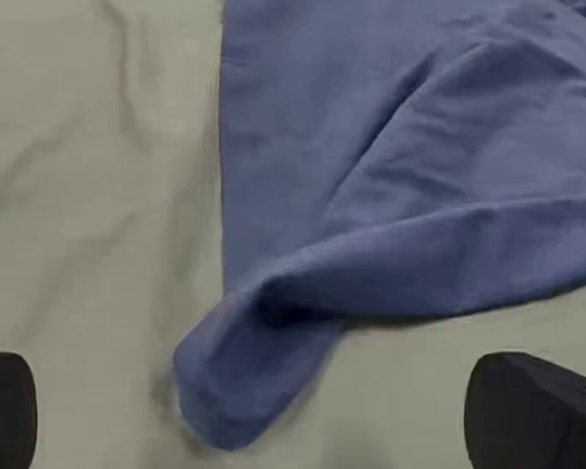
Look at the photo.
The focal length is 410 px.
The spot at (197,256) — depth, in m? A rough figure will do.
Maybe 0.19 m.
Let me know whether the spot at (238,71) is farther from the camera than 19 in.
No
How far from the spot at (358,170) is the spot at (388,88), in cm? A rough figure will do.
Around 8 cm, point to point.
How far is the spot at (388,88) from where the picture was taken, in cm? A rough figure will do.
25 cm from the camera.
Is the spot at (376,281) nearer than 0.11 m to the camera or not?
No
